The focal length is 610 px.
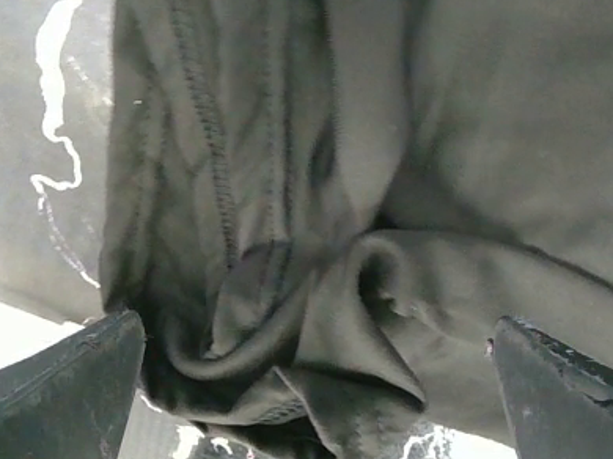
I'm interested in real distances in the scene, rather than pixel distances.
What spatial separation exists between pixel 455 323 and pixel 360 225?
3.8cm

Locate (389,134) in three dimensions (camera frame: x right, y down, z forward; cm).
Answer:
(1.9, -2.2, 14.4)

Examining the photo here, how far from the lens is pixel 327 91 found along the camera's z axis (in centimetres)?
15.7

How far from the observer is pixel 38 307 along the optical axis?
0.844 feet

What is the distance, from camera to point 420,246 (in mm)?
158

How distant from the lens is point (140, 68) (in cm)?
17.0

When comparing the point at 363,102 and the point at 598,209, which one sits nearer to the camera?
the point at 363,102

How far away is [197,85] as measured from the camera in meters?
0.168

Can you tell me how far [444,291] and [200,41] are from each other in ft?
0.302

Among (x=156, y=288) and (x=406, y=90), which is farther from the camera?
(x=156, y=288)

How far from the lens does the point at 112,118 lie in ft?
0.598

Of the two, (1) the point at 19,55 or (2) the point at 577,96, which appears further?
(1) the point at 19,55

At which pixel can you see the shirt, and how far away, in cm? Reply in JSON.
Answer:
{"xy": [481, 128], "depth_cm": 16.1}

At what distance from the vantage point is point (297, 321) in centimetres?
17.5

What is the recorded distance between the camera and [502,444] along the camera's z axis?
0.803 ft

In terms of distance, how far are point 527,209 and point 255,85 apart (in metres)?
0.083

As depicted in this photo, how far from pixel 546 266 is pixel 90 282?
0.166 metres

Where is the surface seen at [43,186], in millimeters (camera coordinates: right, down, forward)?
(-90, -15, 212)
